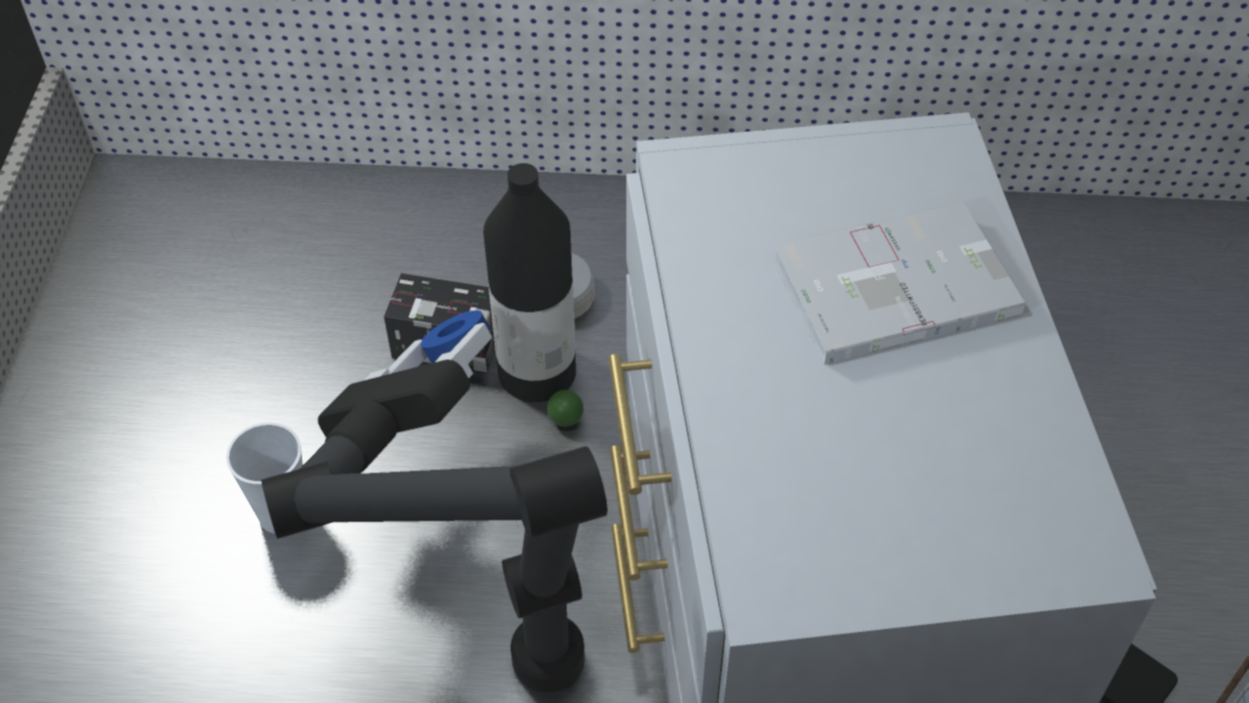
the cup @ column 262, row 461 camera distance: 1.58 meters
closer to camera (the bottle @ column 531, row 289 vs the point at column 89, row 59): the bottle @ column 531, row 289
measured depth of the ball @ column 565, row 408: 1.65 meters
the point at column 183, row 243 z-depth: 1.85 meters
